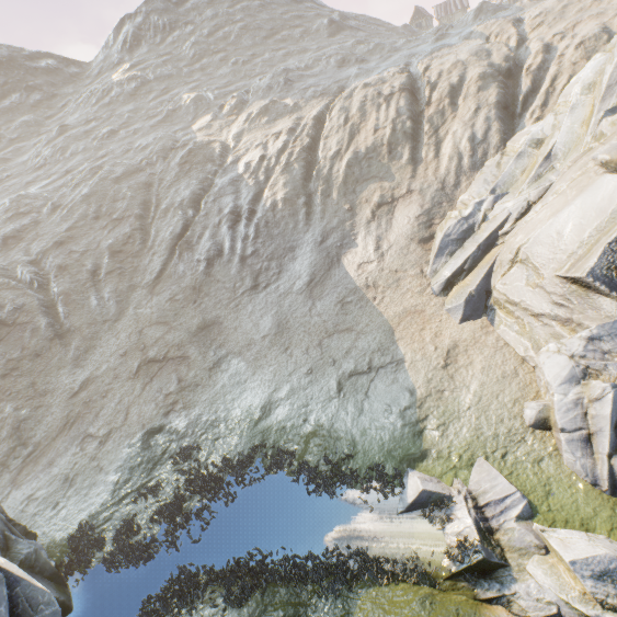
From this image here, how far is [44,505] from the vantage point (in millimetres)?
16626

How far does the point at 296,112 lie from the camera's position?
41.0m

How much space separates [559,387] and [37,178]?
62.3 metres

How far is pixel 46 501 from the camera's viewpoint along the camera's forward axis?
55.1 ft

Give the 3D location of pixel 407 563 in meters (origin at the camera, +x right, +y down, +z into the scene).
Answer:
(2.74, 7.05, 9.72)

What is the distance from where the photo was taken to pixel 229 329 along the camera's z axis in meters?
22.6

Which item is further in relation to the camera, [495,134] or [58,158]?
[58,158]

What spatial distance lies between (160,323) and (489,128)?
2574cm

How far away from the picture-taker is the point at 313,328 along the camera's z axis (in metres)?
20.1

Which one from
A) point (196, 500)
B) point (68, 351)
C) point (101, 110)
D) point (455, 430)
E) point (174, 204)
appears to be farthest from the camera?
point (101, 110)

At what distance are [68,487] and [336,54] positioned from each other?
6192 cm

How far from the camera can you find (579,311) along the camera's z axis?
1207cm

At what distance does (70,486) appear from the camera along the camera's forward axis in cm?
1704

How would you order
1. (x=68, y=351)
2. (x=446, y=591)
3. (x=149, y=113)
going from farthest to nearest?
(x=149, y=113) > (x=68, y=351) > (x=446, y=591)

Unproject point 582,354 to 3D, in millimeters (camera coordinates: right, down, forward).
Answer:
(8763, 1466, 10959)

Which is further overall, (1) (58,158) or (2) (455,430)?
(1) (58,158)

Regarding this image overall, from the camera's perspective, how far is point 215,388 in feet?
63.1

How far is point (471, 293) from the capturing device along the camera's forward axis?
1641 centimetres

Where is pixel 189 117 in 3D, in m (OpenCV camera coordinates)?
(-17.54, -28.13, 51.85)

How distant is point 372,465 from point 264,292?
14.2 meters

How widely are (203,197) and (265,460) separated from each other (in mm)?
26937

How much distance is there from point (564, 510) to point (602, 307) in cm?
656

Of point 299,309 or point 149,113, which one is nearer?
point 299,309
